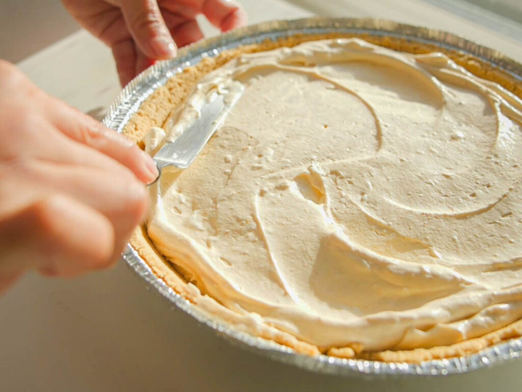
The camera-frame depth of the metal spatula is 40.3 centimetres.
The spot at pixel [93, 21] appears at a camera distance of 51.9 centimetres.
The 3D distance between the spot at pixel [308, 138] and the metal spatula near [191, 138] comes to 6.0 centimetres.
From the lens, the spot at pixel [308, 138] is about 39.9 centimetres away.
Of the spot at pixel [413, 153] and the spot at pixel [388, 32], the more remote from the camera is the spot at pixel [388, 32].
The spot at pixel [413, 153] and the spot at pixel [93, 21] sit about 24.7 centimetres from each other.
